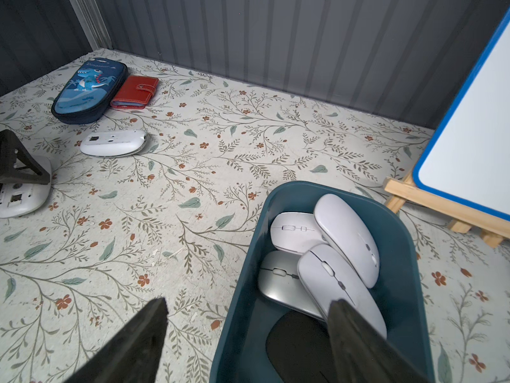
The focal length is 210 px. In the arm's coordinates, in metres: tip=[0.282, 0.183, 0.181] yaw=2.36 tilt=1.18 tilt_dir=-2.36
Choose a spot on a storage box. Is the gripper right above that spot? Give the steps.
Storage box: at (241, 363)
Going straight down, the gripper lands at: (247, 355)
Gap right in the picture: about -0.006 m
Gap up in the picture: about -0.006 m
Picture right, in the arm's axes = (cos(yaw), sin(yaw)) = (cos(2.36), sin(2.36)) = (-0.710, 0.704)
Picture up, in the arm's axes = (-sin(yaw), cos(yaw)) = (-0.704, -0.710)
Move = gap right * picture right + gap up * picture up = -0.006 * (-0.710, 0.704) + (-0.006) * (-0.704, -0.710) = (0.008, 0.000) m
Target = tip + move = (0.282, 0.183) + (0.008, 0.000) = (0.290, 0.183) m
Distance to move = sqrt(0.008^2 + 0.000^2) = 0.008 m
Lined up (within 0.02 m)? 0.008 < 0.02, so yes
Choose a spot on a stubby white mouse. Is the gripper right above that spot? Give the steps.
Stubby white mouse: at (295, 229)
Going straight down, the gripper lands at: (247, 355)
Gap right in the picture: about 0.058 m
Gap up in the picture: about 0.123 m
Picture right, in the arm's axes = (cos(yaw), sin(yaw)) = (cos(2.36), sin(2.36)) = (-0.710, 0.704)
Picture up, in the arm's axes = (-sin(yaw), cos(yaw)) = (-0.704, -0.710)
Move = gap right * picture right + gap up * picture up = 0.058 * (-0.710, 0.704) + 0.123 * (-0.704, -0.710) = (-0.128, -0.046) m
Target = tip + move = (0.282, 0.183) + (-0.128, -0.046) = (0.154, 0.137) m
Distance to move = sqrt((-0.128)^2 + (-0.046)^2) = 0.136 m
Lined up (within 0.02 m)? 0.136 >= 0.02, so no
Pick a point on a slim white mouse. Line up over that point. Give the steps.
Slim white mouse: at (346, 232)
Going straight down, the gripper lands at: (247, 355)
Gap right in the picture: about 0.110 m
Gap up in the picture: about 0.104 m
Picture right, in the arm's axes = (cos(yaw), sin(yaw)) = (cos(2.36), sin(2.36)) = (-0.710, 0.704)
Picture up, in the arm's axes = (-sin(yaw), cos(yaw)) = (-0.704, -0.710)
Move = gap right * picture right + gap up * picture up = 0.110 * (-0.710, 0.704) + 0.104 * (-0.704, -0.710) = (-0.151, 0.004) m
Target = tip + move = (0.282, 0.183) + (-0.151, 0.004) = (0.131, 0.187) m
Distance to move = sqrt((-0.151)^2 + 0.004^2) = 0.151 m
Lined up to begin with (within 0.02 m)? 0.151 >= 0.02, so no
